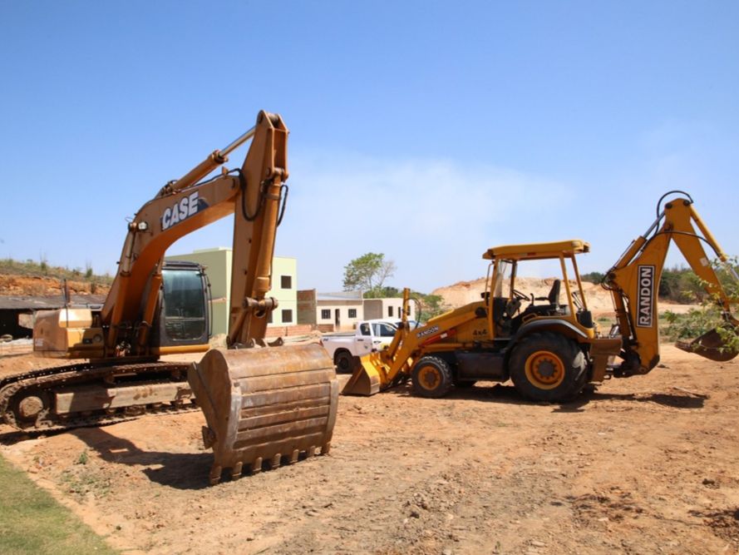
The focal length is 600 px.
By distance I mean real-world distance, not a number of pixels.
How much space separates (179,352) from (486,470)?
6299mm

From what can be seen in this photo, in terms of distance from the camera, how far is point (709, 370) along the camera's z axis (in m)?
13.1

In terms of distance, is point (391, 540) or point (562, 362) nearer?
point (391, 540)

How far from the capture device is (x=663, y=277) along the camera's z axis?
50.3 metres

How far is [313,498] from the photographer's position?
5.54 metres

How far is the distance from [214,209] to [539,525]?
507cm

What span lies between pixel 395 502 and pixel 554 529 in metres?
1.41

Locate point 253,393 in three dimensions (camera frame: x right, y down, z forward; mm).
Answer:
(-1144, 1136, 5925)

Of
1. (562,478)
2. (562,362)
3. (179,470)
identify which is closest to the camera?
(562,478)

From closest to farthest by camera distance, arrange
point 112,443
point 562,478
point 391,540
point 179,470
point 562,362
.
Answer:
point 391,540, point 562,478, point 179,470, point 112,443, point 562,362

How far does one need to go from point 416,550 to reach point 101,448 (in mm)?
5682

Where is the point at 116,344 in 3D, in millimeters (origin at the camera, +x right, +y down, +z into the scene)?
(-4226, 1113, 10101)

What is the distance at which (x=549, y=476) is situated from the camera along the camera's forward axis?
5.79m

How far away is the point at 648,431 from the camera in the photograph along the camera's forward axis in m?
7.64

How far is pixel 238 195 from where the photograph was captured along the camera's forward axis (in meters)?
6.92

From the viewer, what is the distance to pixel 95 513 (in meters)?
5.70

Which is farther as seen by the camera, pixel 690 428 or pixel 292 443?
pixel 690 428

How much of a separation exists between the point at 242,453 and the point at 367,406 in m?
4.80

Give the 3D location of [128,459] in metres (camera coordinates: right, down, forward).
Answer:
(-3.02, 2.28, 7.56)

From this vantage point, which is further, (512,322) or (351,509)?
(512,322)

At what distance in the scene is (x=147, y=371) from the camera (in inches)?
403

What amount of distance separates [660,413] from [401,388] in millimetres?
5431

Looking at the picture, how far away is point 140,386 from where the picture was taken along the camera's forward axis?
10.1m
